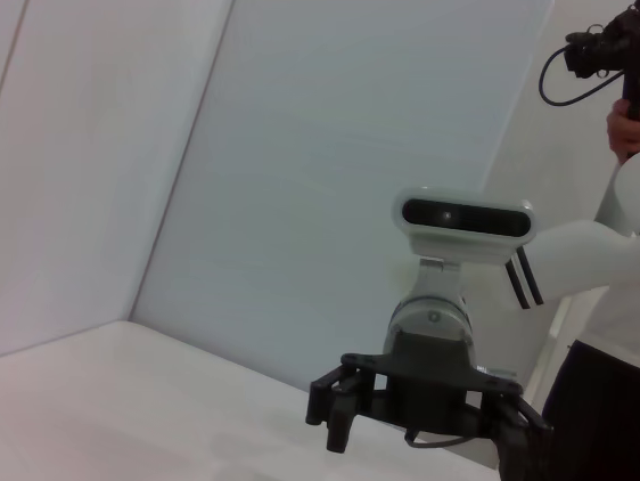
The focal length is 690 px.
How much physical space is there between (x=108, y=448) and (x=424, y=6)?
0.617m

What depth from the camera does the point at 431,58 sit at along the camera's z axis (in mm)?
860

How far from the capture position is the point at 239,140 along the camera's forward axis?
36.31 inches

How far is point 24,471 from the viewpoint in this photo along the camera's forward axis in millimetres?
534

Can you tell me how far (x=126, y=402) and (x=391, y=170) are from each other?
418 millimetres

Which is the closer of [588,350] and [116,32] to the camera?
[116,32]

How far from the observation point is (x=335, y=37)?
88.6cm

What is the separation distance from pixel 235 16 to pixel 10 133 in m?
0.394

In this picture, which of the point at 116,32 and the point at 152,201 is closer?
the point at 116,32

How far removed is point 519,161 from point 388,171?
0.937 metres

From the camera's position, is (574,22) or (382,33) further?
(574,22)

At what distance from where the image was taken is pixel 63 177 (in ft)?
2.337

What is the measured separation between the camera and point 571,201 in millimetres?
1695

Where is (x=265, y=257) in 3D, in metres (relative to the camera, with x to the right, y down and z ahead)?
(-0.072, 0.022, 0.928)

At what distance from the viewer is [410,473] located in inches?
30.85

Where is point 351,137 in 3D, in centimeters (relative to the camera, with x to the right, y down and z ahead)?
(4.0, -13.3, 88.9)

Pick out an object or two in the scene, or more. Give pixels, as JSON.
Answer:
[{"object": "black cabled rig", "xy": [632, 37]}, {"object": "bystander", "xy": [631, 132]}]

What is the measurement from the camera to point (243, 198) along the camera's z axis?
3.042 feet
